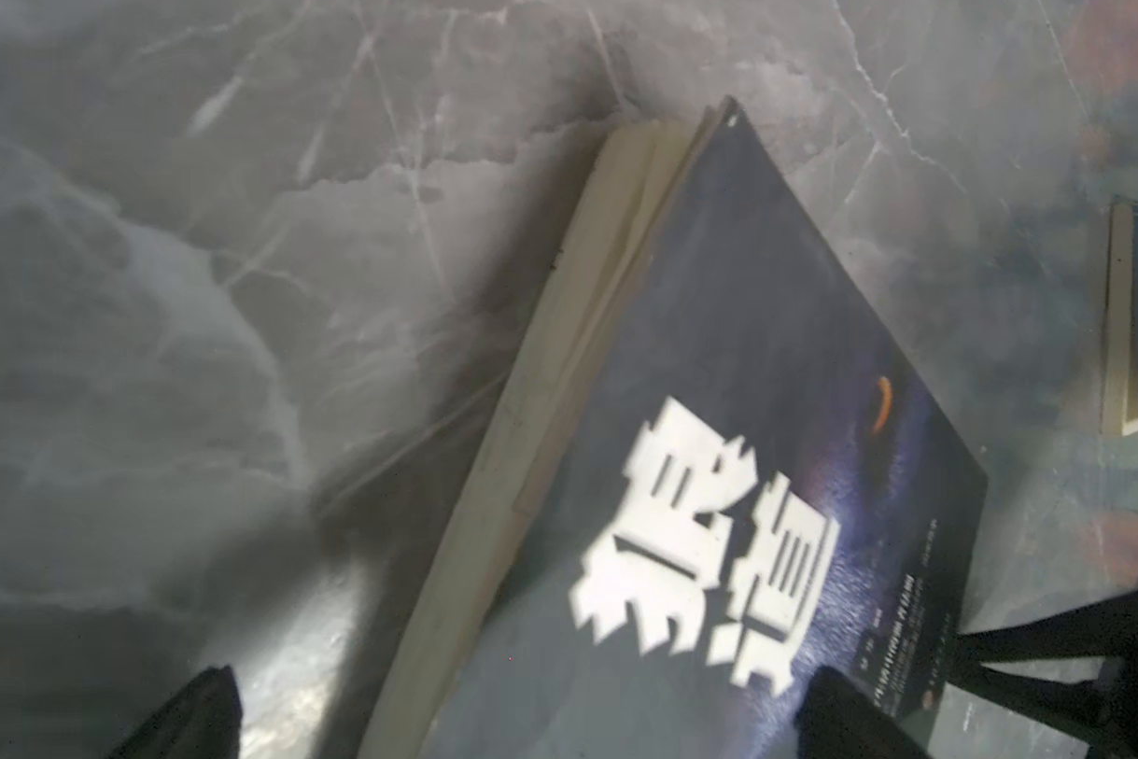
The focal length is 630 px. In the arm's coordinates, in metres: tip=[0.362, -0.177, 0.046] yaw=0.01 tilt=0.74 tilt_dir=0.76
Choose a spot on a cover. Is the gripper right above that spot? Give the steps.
Cover: pixel (756, 525)
Spot straight below the gripper: (471, 672)
Offset right in the picture ≈ 0.078 m
Offset up in the picture ≈ 0.012 m
Picture right, in the arm's axes = (cos(yaw), sin(yaw)) = (cos(0.01), sin(0.01)) = (1.000, 0.010)
Picture up, in the arm's axes = (-sin(yaw), cos(yaw)) = (-0.010, 1.000)
Move = offset right × picture right + offset up × picture up = 0.078 × (1.000, 0.010) + 0.012 × (-0.010, 1.000) = (0.078, 0.013) m
Target = tip + move = (0.362, -0.177) + (0.078, 0.013) = (0.440, -0.164) m
Length of the move = √(0.078² + 0.013²) = 0.079 m
Lined up (within 0.02 m)? 0.079 ≥ 0.02, so no
